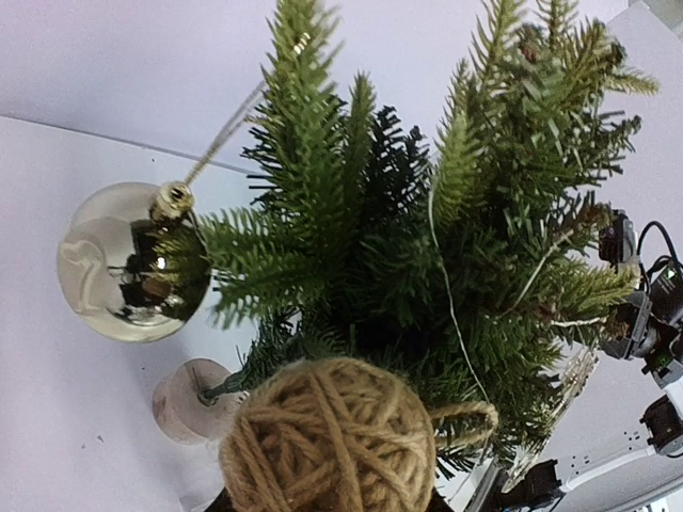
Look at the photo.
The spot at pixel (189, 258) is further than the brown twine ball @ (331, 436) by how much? Roughly 0.054 m.
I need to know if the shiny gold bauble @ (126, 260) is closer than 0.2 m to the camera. Yep.
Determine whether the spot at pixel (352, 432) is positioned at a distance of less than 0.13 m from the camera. Yep.
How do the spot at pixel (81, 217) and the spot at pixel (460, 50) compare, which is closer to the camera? The spot at pixel (81, 217).
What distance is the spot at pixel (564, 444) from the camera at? Roughly 0.668 m.
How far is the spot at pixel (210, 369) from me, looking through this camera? Roughly 0.307 m.
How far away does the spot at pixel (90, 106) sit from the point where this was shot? Roughly 0.379 m.
